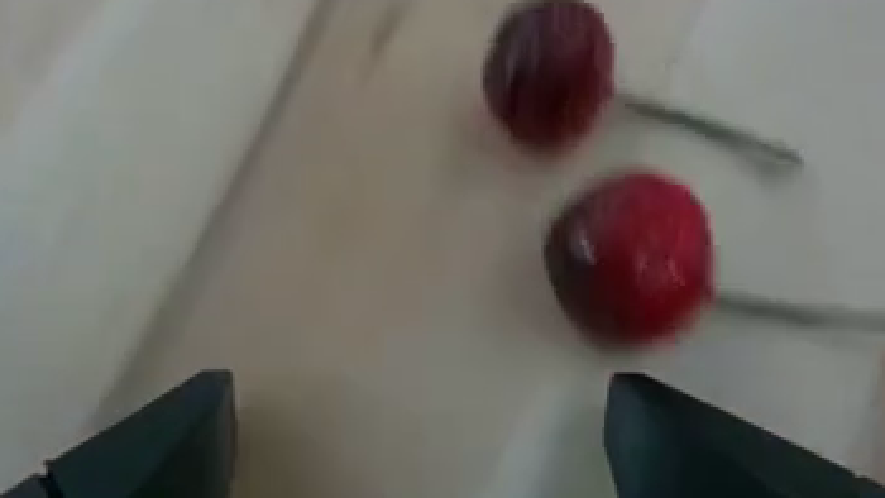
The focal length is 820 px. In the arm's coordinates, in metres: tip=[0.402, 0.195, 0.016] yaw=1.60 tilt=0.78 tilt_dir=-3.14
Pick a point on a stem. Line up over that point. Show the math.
Stem: at (754, 145)
Going straight down, the gripper lands at: (420, 414)
Error right in the picture ~ 0.055 m
Error up in the picture ~ 0.043 m
Picture right, in the arm's axes = (cos(yaw), sin(yaw)) = (cos(1.60), sin(1.60)) = (-0.029, 1.000)
Picture up, in the arm's axes = (-sin(yaw), cos(yaw)) = (-1.000, -0.029)
Move = error right * picture right + error up * picture up = 0.055 * (-0.029, 1.000) + 0.043 * (-1.000, -0.029) = (-0.045, 0.054) m
New position = tip + move = (0.402, 0.195) + (-0.045, 0.054) = (0.357, 0.249) m
Distance to move = sqrt((-0.045)**2 + 0.054**2) = 0.070 m
Lined up before the move (within 0.02 m)? 0.070 >= 0.02, so no
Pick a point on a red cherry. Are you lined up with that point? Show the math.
Red cherry: at (630, 233)
Going straight down, the gripper lands at: (420, 414)
Error right in the picture ~ 0.027 m
Error up in the picture ~ 0.019 m
Picture right, in the arm's axes = (cos(yaw), sin(yaw)) = (cos(1.60), sin(1.60)) = (-0.029, 1.000)
Picture up, in the arm's axes = (-sin(yaw), cos(yaw)) = (-1.000, -0.029)
Move = error right * picture right + error up * picture up = 0.027 * (-0.029, 1.000) + 0.019 * (-1.000, -0.029) = (-0.020, 0.026) m
New position = tip + move = (0.402, 0.195) + (-0.020, 0.026) = (0.382, 0.221) m
Distance to move = sqrt((-0.020)**2 + 0.026**2) = 0.033 m
Lined up (within 0.02 m)? 0.033 >= 0.02, so no
